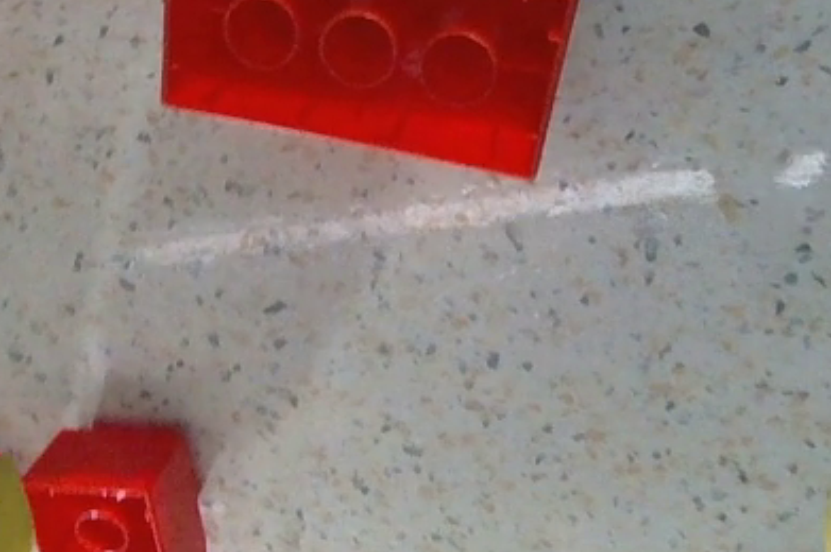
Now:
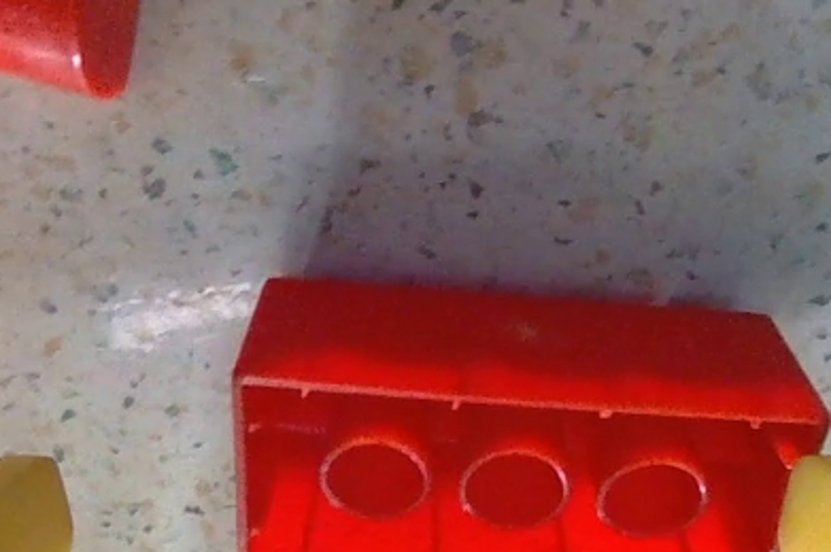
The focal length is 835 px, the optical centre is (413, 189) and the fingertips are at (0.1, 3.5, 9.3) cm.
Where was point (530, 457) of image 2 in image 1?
[370, 20]
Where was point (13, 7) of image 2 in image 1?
out of view
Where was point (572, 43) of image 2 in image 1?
out of view
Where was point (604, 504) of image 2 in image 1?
[420, 71]
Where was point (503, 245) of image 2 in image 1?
out of view
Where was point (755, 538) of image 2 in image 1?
[532, 111]
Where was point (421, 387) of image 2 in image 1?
out of view
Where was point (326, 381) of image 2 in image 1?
out of view
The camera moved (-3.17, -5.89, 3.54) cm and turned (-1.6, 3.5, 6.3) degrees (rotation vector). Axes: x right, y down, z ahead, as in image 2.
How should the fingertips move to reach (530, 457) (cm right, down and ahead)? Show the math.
Match in image 1: (370, 20)
Lens distortion: small
With the camera's turn undone = (370, 20) rotated by (1.6, -3.5, -6.3) degrees = (298, 3)
Disparity in y = 3 - 457 = -454 px
Pixels from centre = 3 - 189 = -186 px
Depth = (focal length × move down - pixels from centre × move ahead) / disparity = (835 × (-5.89) - (-186) × 3.54) / (-454) = (-4918.15 - (-658.44)) / (-454) = -4259.71 / (-454) = 9.4 cm
Right of the camera = (x - centre x) × depth / focal length = (530 - 413) × 9.4 / 835 = 1.3 cm
Down from the camera = (y - centre y) × depth / focal length = (457 - 189) × 9.4 / 835 = 3.0 cm
Offset = (right, down, depth) - fingertips = (1.3, 3.0, 9.4) - (0.1, 3.5, 9.3) = (1.2, -0.5, 0.1) cm
Would closing now pinch that exact spot? yes
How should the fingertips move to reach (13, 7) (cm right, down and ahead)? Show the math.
Match in image 1: out of view, so can't triangulate
Depth by eye ≈ 7.7 cm
Right of the camera = (x - centre x) × depth / focal length = (13 - 413) × 7.7 / 835 = -3.7 cm
Down from the camera = (y - centre y) × depth / focal length = (7 - 189) × 7.7 / 835 = -1.7 cm
Offset = (right, down, depth) - fingertips = (-3.7, -1.7, 7.7) - (0.1, 3.5, 9.3) = (-3.8, -5.2, -1.6) cm
Would closing now pinch that exact spot? no
